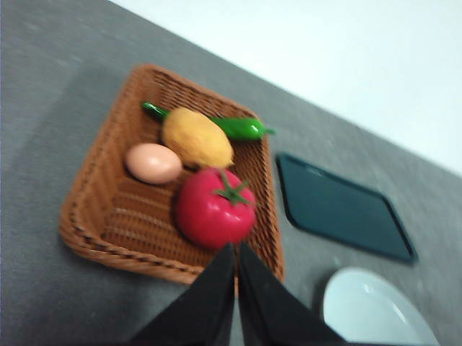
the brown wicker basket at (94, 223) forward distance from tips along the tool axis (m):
0.140
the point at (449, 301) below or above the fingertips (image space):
below
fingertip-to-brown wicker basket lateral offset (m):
left: 0.121
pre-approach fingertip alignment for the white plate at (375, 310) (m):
right: 0.177, down: 0.242
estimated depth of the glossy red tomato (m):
0.299
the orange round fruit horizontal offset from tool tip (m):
left: 0.046
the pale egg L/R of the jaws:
left
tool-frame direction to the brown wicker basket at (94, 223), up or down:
down
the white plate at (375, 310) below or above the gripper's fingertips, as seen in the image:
below
